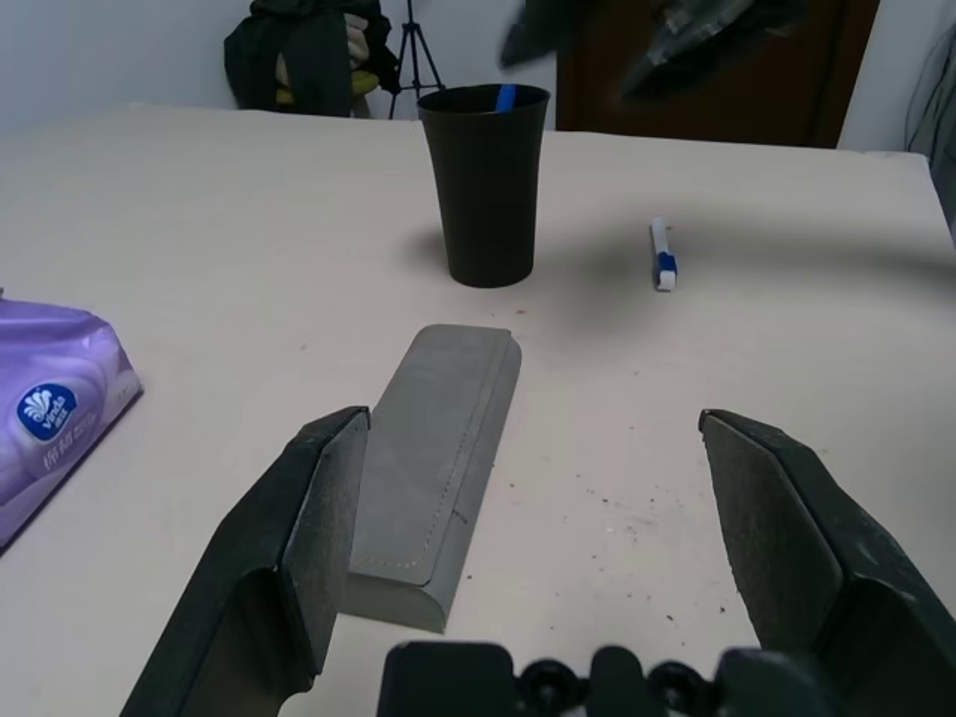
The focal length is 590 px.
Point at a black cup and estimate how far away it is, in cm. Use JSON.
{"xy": [483, 184], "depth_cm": 34.6}
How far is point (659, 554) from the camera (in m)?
0.215
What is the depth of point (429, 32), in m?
2.250
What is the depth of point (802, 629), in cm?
7.8
